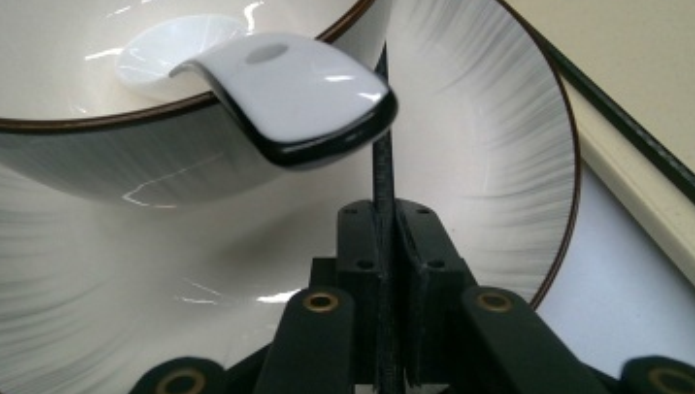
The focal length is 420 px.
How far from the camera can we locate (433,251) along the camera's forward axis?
0.257 ft

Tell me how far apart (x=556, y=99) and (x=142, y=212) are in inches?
5.19

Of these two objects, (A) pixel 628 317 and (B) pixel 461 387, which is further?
(A) pixel 628 317

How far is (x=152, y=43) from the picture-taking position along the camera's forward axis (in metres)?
0.138

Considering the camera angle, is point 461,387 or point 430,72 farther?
point 430,72

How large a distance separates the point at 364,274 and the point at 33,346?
3.54 inches

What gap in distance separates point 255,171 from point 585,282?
0.104 meters

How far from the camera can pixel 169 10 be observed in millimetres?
141

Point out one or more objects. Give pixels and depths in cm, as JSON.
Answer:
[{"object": "white spoon", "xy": [297, 90], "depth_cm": 5.1}]

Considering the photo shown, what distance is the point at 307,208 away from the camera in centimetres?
13.6

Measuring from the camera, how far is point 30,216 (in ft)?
0.417

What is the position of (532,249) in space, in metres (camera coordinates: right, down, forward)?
(0.047, 0.013, 0.107)

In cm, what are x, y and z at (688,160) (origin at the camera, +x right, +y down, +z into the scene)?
(11.7, -1.3, 14.6)

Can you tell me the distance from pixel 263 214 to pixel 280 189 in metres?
0.010

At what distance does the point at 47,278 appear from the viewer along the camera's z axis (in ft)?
0.388

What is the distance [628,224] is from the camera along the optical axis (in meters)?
0.138

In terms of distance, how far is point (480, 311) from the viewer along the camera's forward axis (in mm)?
66

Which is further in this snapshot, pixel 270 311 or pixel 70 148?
pixel 270 311
